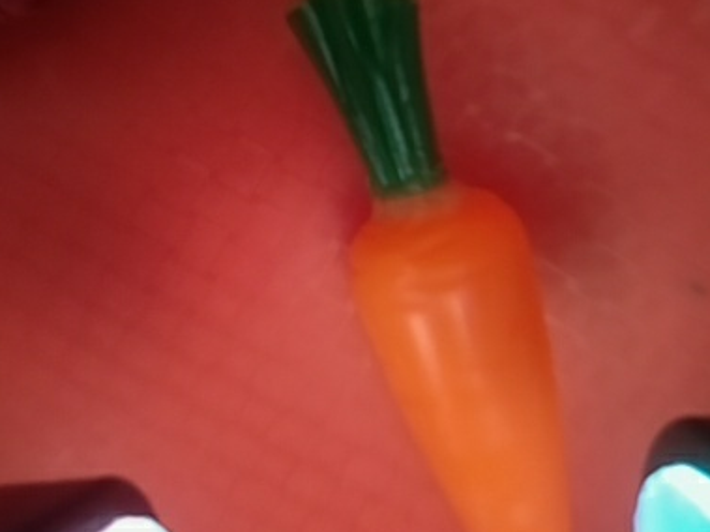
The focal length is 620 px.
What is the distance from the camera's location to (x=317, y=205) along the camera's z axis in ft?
0.370

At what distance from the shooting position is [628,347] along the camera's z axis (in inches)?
4.61

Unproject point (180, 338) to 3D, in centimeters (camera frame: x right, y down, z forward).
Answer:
(-3.4, 1.4, 12.2)

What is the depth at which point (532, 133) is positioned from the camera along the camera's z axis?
0.107 metres

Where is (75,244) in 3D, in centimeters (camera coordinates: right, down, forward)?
(-5.2, -0.4, 11.7)

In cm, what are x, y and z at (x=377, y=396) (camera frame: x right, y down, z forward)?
(0.4, 2.6, 12.3)

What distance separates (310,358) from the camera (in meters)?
0.121

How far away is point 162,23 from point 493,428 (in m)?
0.088

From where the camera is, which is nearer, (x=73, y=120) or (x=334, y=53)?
(x=334, y=53)

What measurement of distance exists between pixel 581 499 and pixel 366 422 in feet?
0.163

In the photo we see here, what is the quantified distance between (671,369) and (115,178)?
0.369ft

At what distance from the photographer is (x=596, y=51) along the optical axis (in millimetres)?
103

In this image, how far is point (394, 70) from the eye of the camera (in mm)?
89

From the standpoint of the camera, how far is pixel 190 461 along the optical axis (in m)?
0.129

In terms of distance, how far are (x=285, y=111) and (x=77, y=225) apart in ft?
0.145

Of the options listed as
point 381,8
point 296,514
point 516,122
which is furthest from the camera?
point 296,514

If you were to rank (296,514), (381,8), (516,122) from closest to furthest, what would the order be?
(381,8) < (516,122) < (296,514)

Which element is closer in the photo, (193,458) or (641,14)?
(641,14)

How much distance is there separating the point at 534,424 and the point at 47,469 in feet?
0.330

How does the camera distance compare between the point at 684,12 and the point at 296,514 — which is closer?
the point at 684,12

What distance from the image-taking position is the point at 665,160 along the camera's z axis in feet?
0.351

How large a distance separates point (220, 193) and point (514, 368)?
0.060 m

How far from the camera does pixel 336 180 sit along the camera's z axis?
111 mm
